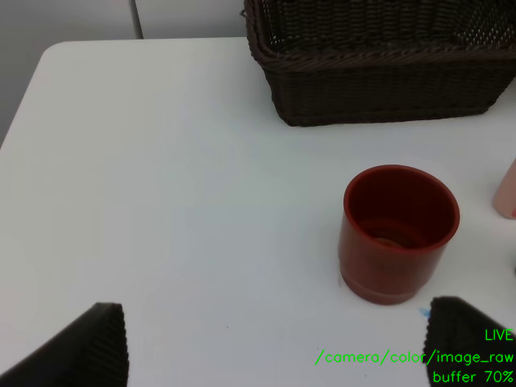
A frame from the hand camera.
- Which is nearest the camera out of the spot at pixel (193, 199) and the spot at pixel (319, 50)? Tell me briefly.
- The spot at pixel (193, 199) sits closer.
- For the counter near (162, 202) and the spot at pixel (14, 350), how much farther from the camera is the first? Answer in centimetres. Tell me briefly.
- The counter near (162, 202) sits 9.9 cm further back.
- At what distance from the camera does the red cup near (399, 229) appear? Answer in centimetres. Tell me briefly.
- Roughly 44.2 cm from the viewpoint.
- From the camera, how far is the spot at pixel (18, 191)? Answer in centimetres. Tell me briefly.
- I'd estimate 48.7 cm.
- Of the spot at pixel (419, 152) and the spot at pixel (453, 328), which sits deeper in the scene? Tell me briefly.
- My answer is the spot at pixel (419, 152).
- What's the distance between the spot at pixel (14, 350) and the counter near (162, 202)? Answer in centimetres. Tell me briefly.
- Close to 17.8 cm.
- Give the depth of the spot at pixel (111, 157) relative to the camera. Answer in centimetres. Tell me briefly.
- I'd estimate 52.2 cm.
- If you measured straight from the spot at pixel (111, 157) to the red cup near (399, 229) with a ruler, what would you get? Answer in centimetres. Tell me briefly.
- It's about 30.4 cm.
